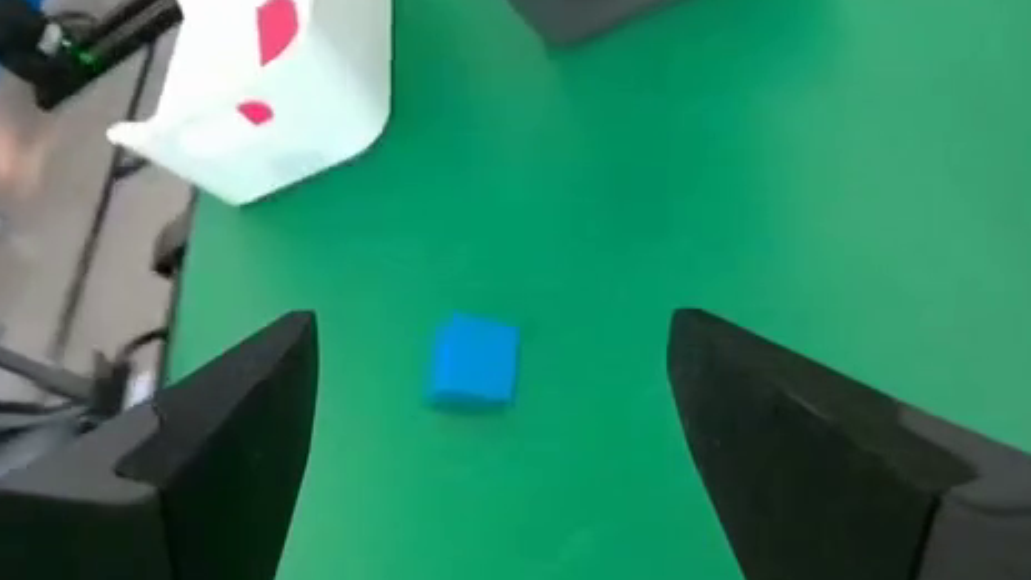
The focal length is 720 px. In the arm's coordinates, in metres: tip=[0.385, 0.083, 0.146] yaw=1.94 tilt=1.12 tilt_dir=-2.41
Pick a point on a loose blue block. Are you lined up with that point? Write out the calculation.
Loose blue block: at (472, 363)
Where the gripper would land if it went straight down: (750, 526)
Error right in the image ≈ -0.077 m
Error up in the image ≈ 0.063 m
Image right, in the arm's axes = (cos(yaw), sin(yaw)) = (cos(1.94), sin(1.94)) = (-0.361, 0.933)
Image up, in the arm's axes = (-sin(yaw), cos(yaw)) = (-0.933, -0.361)
Move = error right × image right + error up × image up = -0.077 × (-0.361, 0.933) + 0.063 × (-0.933, -0.361) = (-0.031, -0.095) m
Target = tip + move = (0.385, 0.083) + (-0.031, -0.095) = (0.354, -0.012) m
Distance to move = √((-0.031)² + (-0.095)²) = 0.100 m
Lined up (within 0.02 m)? 0.100 ≥ 0.02, so no
